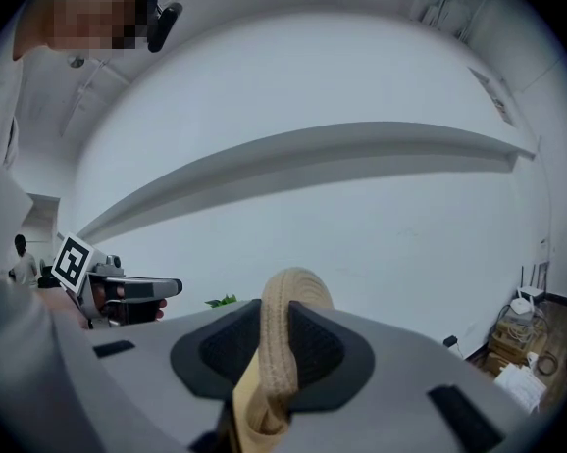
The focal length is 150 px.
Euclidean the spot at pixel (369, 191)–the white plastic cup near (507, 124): Can't see any white plastic cup.
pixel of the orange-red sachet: No orange-red sachet visible.
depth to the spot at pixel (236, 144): 0.50 meters.
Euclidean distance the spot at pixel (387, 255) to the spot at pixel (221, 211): 0.78 meters.
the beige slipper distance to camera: 0.11 meters.
